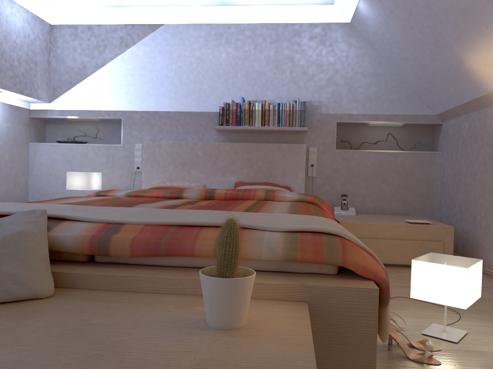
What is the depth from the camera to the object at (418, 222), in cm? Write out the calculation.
Edge pixels: (405, 221), (432, 222)
Actual size parallel to the image plane ≈ 21.8 cm
Apparent size = √((432 − 405)² + (222 − 221)²) = 27 px
Focal length ≈ 430 px
Distance from the camera = focal length × actual size ÷ apparent size = 430 × 21.8 ÷ 27 = 347.2 cm
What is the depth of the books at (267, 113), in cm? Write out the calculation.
Edge pixels: (263, 100), (263, 126)
Actual size parallel to the image plane ≈ 25.8 cm
Apparent size = 126 − 100 = 26 px
Distance from the camera = focal length × actual size ÷ apparent size = 430 × 25.8 ÷ 26 = 426.7 cm
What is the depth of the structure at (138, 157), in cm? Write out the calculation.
Edge pixels: (138, 143), (138, 171)
Actual size parallel to the image plane ≈ 29.1 cm
Apparent size = 171 − 143 = 28 px
Distance from the camera = focal length × actual size ÷ apparent size = 430 × 29.1 ÷ 28 = 446.9 cm
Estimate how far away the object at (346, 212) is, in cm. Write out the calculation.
Edge pixels: (334, 210), (355, 211)
Actual size parallel to the image plane ≈ 20.1 cm
Apparent size = √((355 − 334)² + (211 − 210)²) = 21 px
Distance from the camera = focal length × actual size ÷ apparent size = 430 × 20.1 ÷ 21 = 411.6 cm
